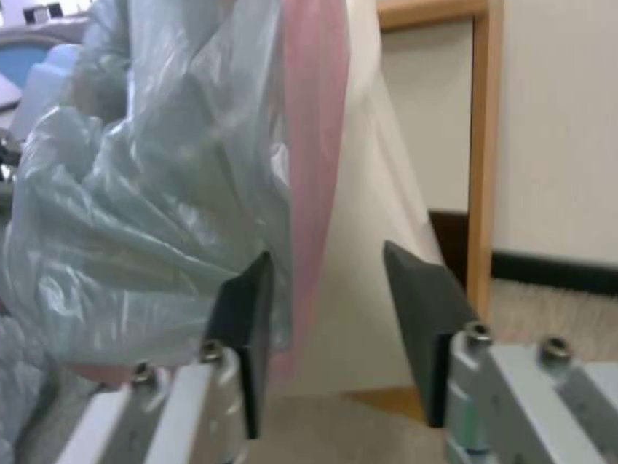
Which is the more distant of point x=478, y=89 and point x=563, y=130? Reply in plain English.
That's point x=563, y=130.
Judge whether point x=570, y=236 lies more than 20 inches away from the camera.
Yes
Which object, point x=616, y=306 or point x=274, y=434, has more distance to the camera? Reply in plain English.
Point x=616, y=306, it's more distant.
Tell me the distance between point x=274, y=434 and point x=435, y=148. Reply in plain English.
Roughly 16.4 inches.
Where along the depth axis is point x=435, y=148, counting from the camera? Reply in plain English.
About 15.7 inches.
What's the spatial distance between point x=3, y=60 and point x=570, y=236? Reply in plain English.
Around 265.1 inches, point to point.
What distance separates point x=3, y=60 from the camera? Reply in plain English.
About 196.0 inches from the camera.
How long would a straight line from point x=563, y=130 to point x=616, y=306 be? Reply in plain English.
Estimated: 11.0 inches.
